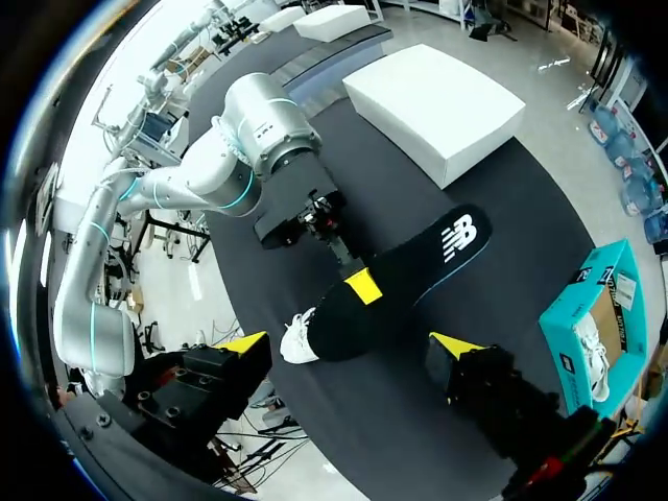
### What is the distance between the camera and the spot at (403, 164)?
About 51.1 cm

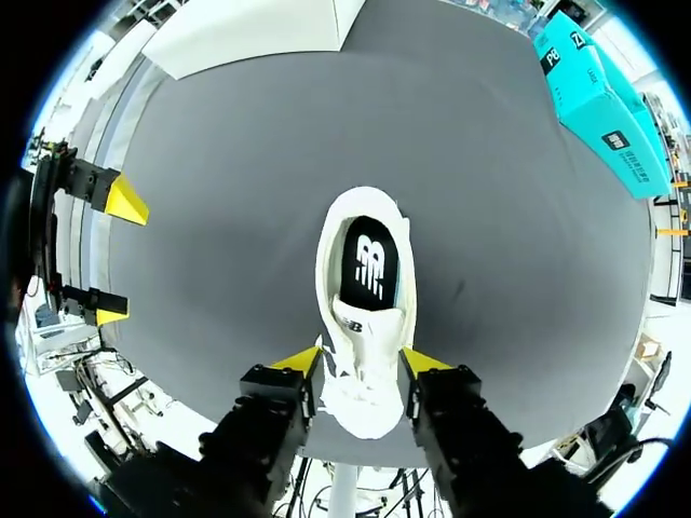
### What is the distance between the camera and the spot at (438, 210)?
About 25.0 cm

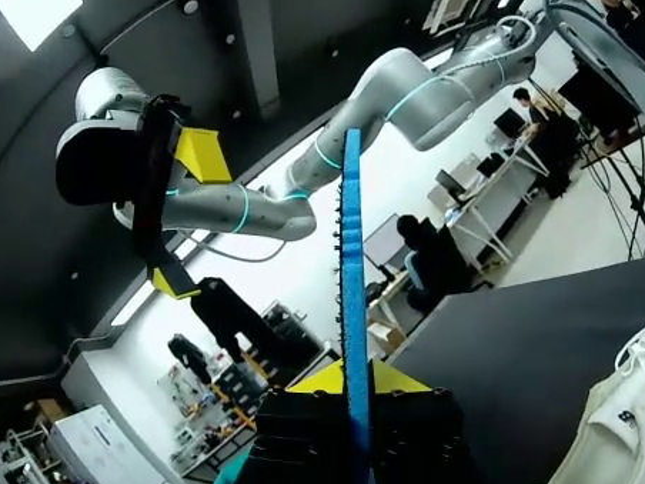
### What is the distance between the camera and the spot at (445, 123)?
About 44.0 cm

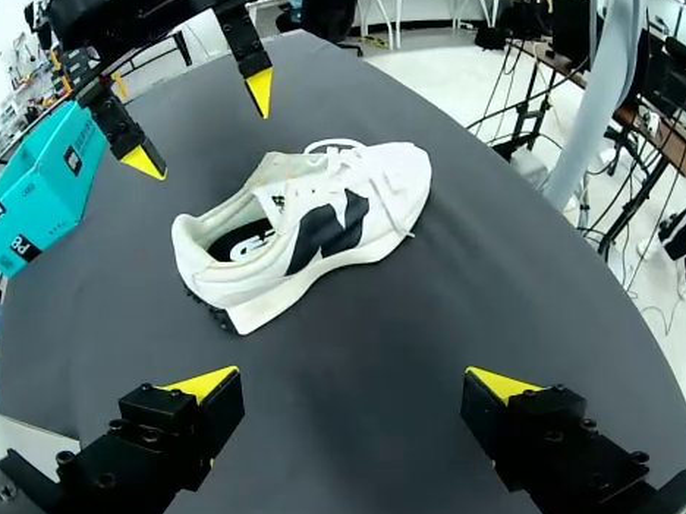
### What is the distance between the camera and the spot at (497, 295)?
About 28.3 cm

